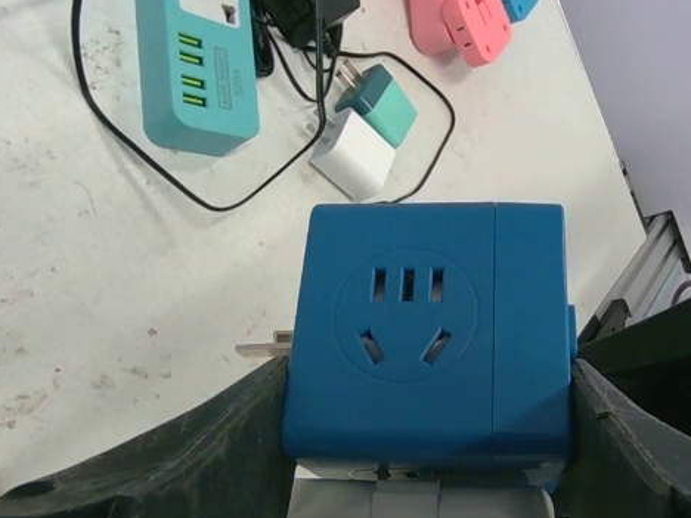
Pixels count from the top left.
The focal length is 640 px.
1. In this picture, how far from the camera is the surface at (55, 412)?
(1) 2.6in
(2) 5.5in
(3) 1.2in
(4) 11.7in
4
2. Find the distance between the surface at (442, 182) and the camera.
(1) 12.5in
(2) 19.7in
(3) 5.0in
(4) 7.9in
2
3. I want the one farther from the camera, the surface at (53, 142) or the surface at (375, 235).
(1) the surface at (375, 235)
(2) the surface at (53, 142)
2
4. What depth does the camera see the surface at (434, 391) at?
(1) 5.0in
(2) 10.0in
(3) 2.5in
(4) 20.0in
1
